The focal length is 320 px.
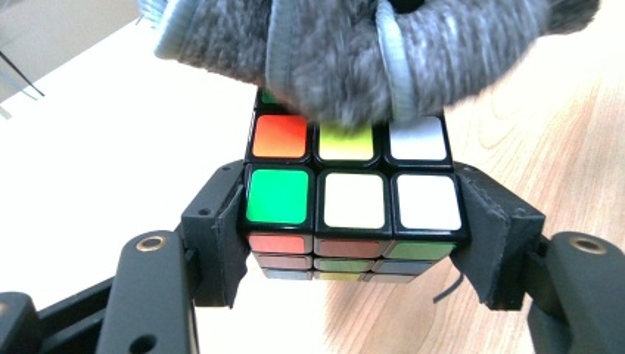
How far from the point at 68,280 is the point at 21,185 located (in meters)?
0.14

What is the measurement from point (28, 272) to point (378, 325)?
0.24 m

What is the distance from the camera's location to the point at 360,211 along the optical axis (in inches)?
2.84

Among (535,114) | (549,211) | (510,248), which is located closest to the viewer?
(510,248)

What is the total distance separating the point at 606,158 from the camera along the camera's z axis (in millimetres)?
180

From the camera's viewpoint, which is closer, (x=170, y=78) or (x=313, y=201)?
(x=313, y=201)

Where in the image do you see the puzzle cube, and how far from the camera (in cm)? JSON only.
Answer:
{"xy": [353, 199], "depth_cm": 7.3}

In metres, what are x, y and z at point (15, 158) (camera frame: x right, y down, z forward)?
(-0.292, -0.018, 0.312)

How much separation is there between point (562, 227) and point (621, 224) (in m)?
0.03

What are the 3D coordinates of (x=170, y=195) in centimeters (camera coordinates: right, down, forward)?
(-10.4, 1.3, 23.5)

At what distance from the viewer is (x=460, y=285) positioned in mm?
155

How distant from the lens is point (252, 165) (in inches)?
3.17

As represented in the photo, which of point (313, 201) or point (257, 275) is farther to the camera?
point (257, 275)

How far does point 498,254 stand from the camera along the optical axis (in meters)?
0.06

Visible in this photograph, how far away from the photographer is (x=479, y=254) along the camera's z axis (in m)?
0.07

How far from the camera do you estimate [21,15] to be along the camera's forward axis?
3.705ft

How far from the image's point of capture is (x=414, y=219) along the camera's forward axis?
0.07 metres

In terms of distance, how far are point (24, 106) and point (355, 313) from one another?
1593 millimetres
